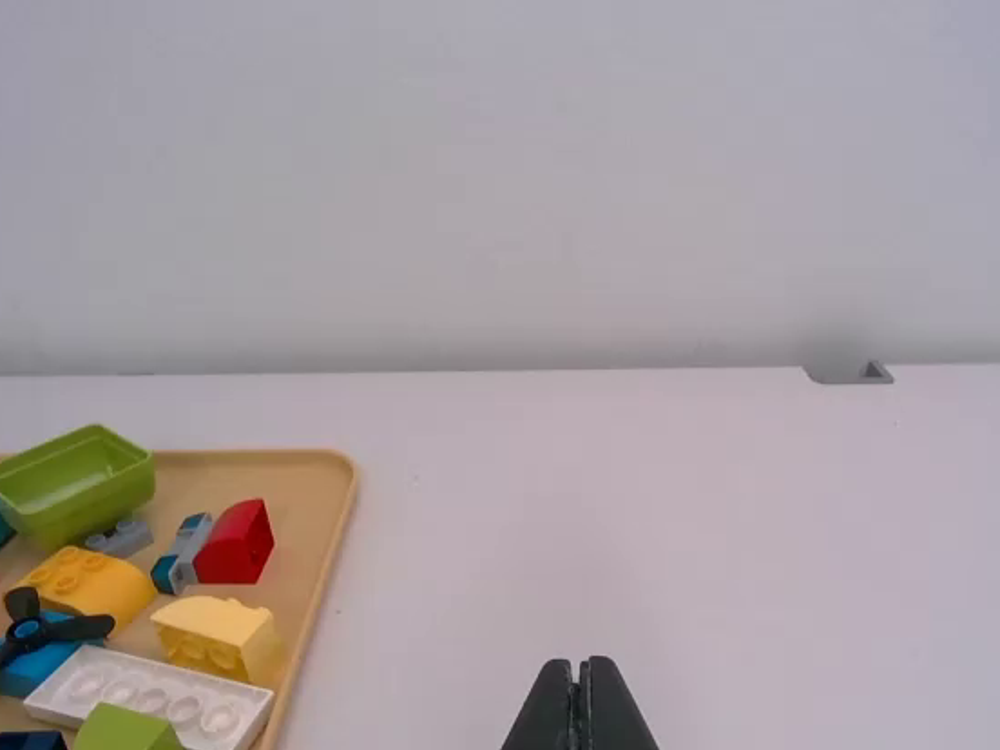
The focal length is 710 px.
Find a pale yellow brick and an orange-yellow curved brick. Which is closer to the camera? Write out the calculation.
Pale yellow brick: at (223, 638), depth: about 29.4 cm
Orange-yellow curved brick: at (93, 584), depth: about 33.4 cm
Compare the depths: 29.4 < 33.4
Closer: pale yellow brick
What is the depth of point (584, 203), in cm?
52.5
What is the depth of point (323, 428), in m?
0.490
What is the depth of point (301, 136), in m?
0.493
